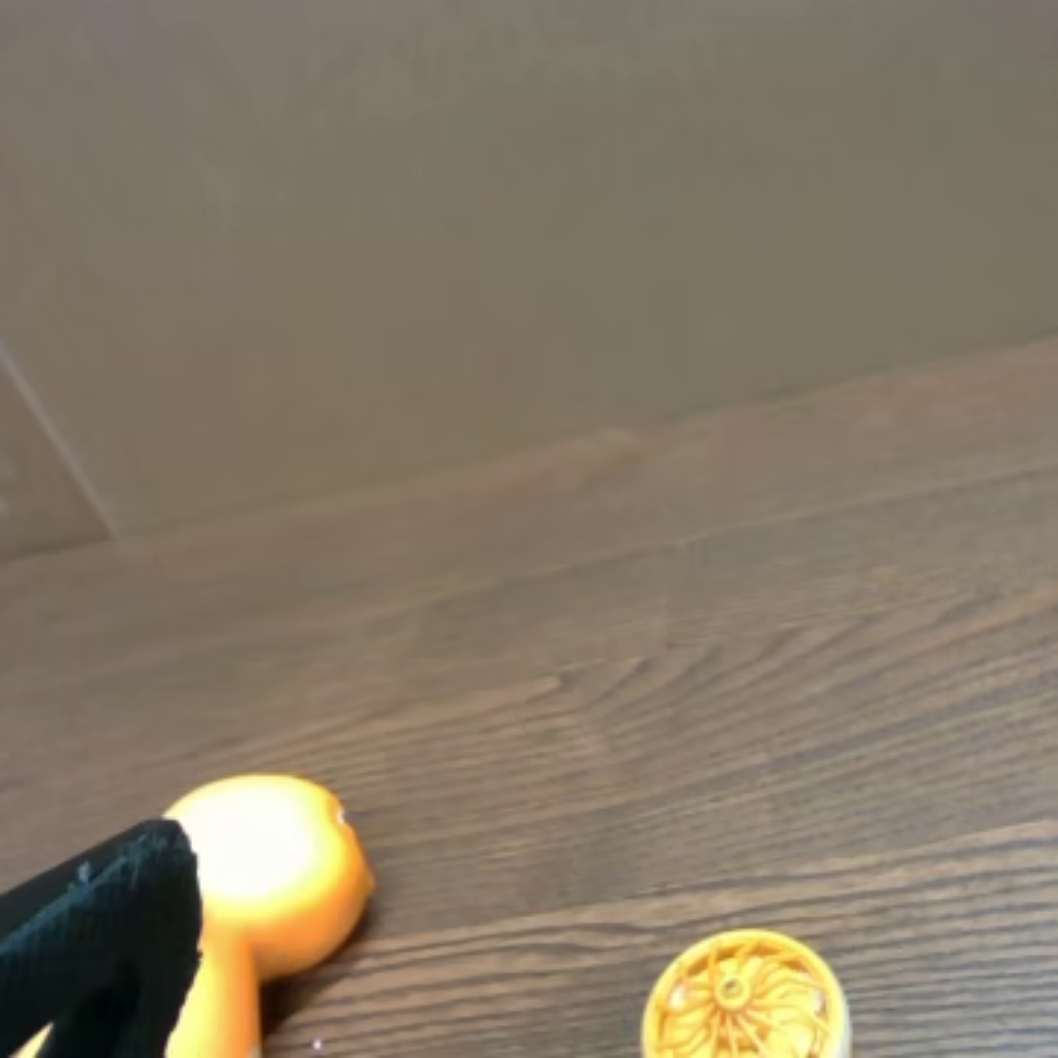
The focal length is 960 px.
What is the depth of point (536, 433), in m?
0.618
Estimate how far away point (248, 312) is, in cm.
57.3
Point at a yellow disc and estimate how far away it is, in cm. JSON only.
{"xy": [747, 994], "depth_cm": 23.7}
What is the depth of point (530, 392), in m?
0.602
